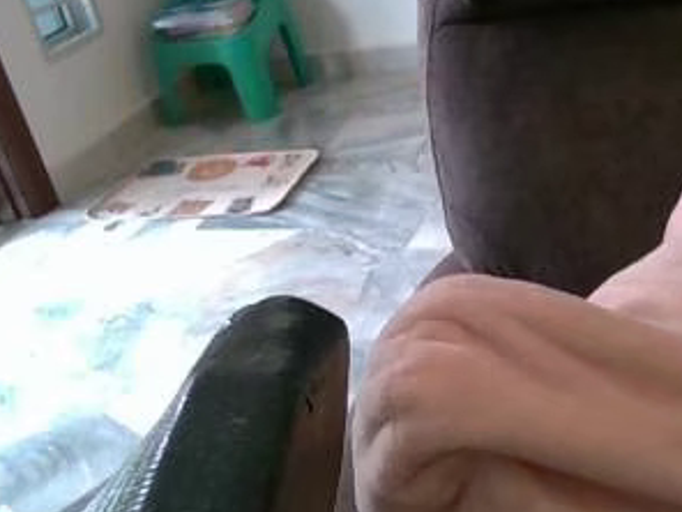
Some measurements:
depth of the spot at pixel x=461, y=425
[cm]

22.9 cm

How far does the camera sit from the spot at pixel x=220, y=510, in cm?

6.5 cm

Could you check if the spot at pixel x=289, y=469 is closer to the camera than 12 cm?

yes

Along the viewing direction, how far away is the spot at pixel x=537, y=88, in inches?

24.2 in

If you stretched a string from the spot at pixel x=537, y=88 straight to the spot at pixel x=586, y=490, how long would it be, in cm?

42.7 cm

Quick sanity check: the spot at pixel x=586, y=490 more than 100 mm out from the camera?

yes

